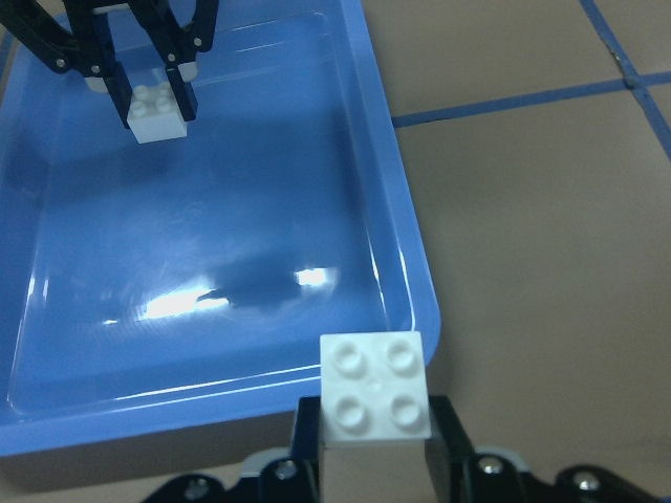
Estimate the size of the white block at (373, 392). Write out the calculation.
True span ≈ 3.1 cm
Endpoints: (369, 333), (377, 440)
Span in the image = √((377 − 369)² + (440 − 333)²) = 107 px
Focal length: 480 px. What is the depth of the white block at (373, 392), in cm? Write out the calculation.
Depth = focal length × true span / span in the image = 480 × 3.1 / 107 = 13.9 cm
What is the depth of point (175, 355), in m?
0.271
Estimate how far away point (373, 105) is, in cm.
29.9
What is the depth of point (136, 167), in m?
0.340
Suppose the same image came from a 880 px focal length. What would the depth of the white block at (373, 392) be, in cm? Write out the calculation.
Depth = focal length × true span / span in the image = 880 × 3.1 / 107 = 25.5 cm
